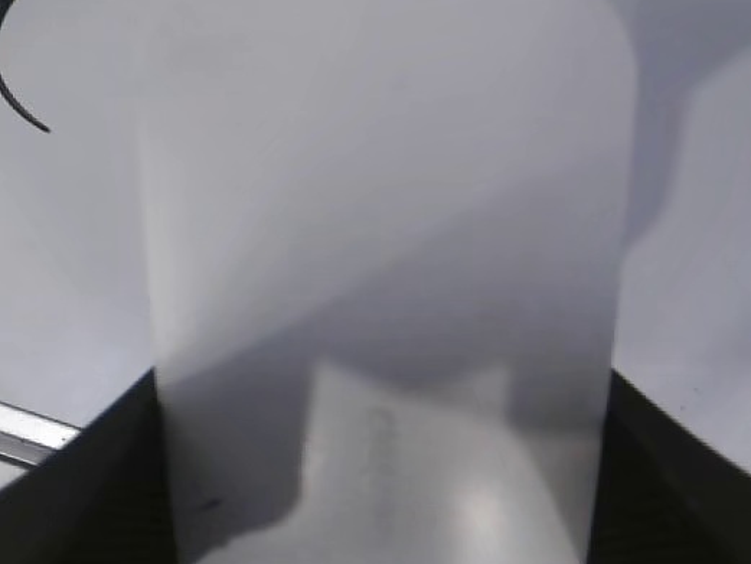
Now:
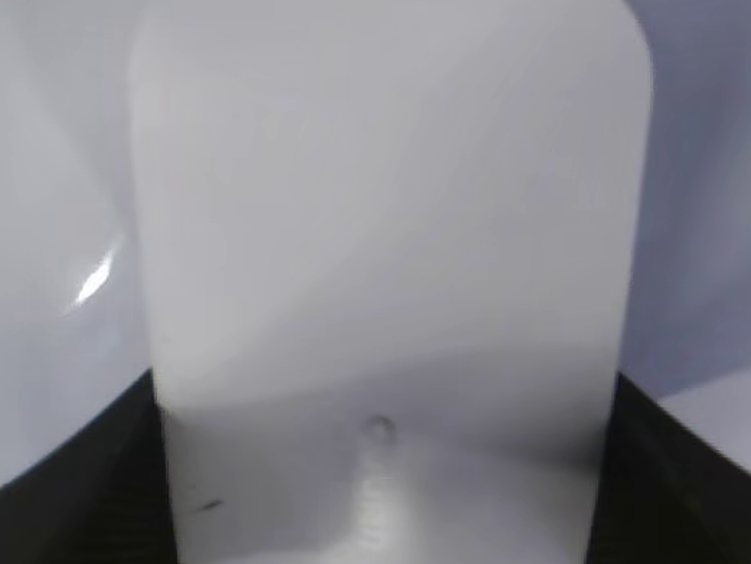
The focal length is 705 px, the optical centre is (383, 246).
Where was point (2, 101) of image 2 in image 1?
out of view
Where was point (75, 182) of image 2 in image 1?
out of view
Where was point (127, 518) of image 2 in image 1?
on the gripper
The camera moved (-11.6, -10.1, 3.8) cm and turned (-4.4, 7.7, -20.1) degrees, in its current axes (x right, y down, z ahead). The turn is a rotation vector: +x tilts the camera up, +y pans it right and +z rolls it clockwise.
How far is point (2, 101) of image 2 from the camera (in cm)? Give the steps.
Same point in image 1: out of view, so can't triangulate
Depth by eye ≈ 12.9 cm
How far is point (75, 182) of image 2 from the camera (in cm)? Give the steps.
Same point in image 1: out of view, so can't triangulate
Depth by eye ≈ 13.5 cm
